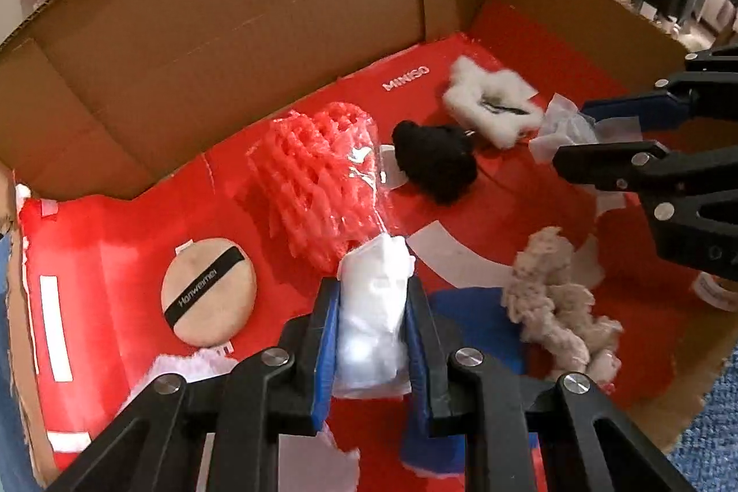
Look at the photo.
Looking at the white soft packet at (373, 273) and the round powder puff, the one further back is the round powder puff.
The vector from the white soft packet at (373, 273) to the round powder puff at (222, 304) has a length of 82 mm.
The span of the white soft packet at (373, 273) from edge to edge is 19 mm.
